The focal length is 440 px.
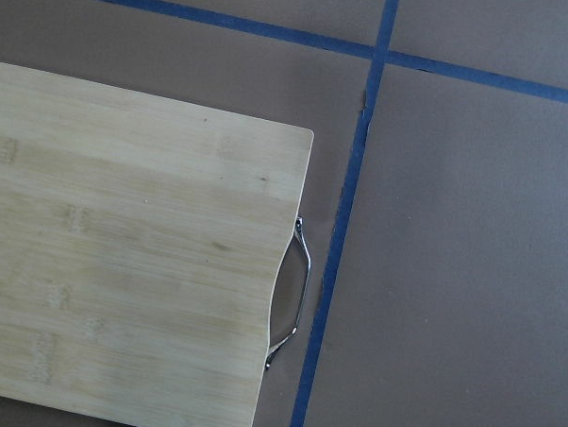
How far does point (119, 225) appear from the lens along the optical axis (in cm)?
32.5

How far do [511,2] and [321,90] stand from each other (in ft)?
0.54

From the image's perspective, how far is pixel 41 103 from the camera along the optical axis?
32.7cm

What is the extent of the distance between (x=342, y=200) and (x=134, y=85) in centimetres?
18.3

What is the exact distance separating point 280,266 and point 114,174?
142 millimetres

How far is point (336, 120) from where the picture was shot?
1.105 feet

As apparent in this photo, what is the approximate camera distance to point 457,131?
1.106 feet

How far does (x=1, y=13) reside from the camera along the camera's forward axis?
33.8 centimetres

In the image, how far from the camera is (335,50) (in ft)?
1.11

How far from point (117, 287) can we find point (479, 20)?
1.131ft

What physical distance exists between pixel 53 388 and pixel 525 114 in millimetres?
414

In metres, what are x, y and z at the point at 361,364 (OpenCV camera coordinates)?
(0.060, 0.115, 0.335)

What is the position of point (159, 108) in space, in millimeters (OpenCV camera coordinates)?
(-93, -79, 327)

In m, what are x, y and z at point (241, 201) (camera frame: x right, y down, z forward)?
(-0.032, -0.009, 0.325)

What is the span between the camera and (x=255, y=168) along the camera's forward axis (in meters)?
0.33

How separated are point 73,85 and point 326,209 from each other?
0.21 metres

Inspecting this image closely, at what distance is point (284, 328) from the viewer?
33.3 cm

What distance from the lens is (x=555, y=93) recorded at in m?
0.34
